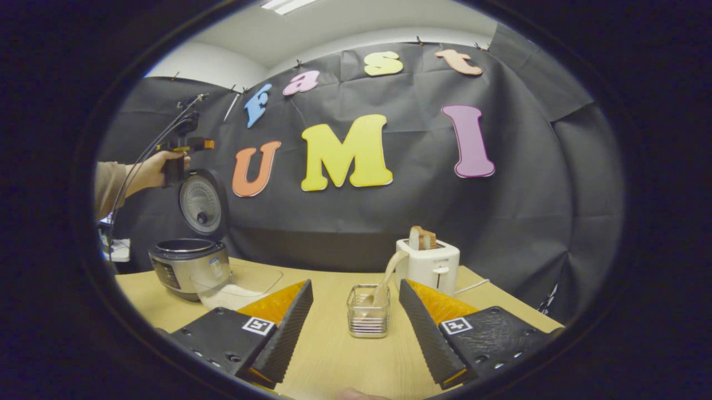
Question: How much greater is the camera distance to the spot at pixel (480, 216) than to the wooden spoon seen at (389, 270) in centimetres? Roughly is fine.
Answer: 16 centimeters

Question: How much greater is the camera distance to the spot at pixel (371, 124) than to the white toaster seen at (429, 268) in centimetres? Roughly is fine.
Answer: 26 centimeters

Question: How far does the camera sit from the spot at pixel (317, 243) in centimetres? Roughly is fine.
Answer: 66 centimeters

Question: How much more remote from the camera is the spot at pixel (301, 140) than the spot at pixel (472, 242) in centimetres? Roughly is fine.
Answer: 17 centimeters

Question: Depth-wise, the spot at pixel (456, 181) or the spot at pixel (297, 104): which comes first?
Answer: The spot at pixel (456, 181)

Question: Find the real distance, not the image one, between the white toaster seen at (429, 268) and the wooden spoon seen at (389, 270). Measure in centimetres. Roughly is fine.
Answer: 8 centimeters

